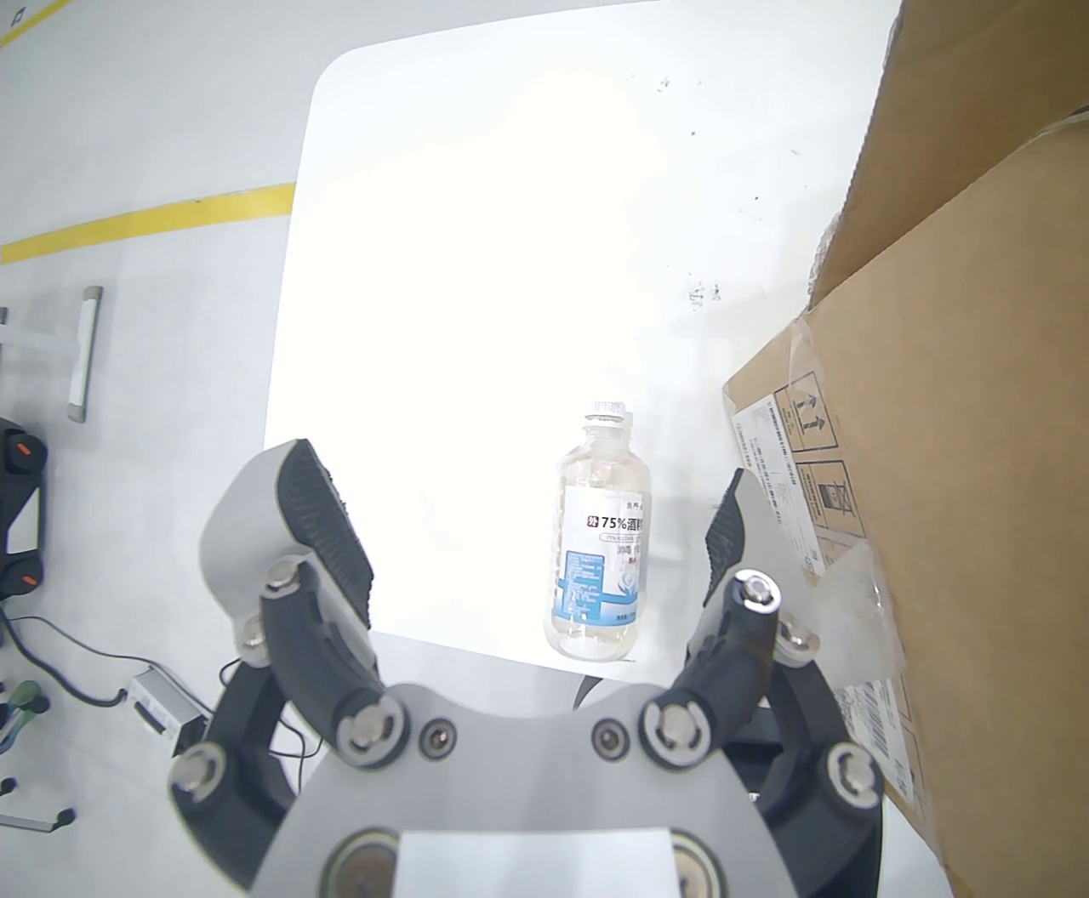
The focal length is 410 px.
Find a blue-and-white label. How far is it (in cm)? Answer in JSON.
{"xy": [602, 522], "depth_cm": 26.9}
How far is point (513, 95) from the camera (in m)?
0.366
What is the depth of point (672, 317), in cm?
32.7
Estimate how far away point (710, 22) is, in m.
0.326
